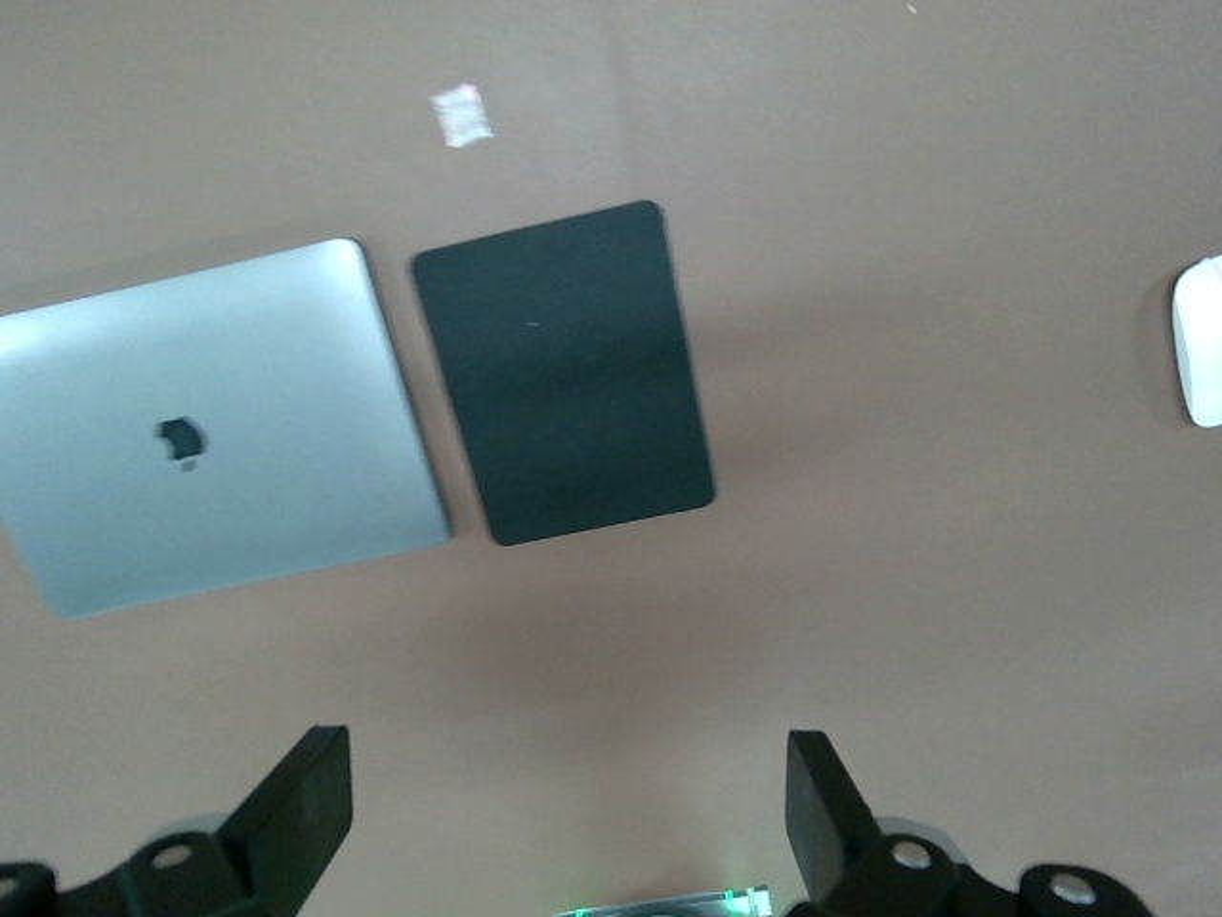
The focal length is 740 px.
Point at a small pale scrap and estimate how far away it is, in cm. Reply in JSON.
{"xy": [461, 106], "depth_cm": 43.7}
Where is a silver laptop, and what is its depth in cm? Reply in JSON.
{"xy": [210, 430], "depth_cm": 49.3}
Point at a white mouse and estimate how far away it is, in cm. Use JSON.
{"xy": [1190, 295], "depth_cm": 46.6}
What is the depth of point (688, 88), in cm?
43.5
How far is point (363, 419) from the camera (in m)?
0.49
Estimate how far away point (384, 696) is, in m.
0.58
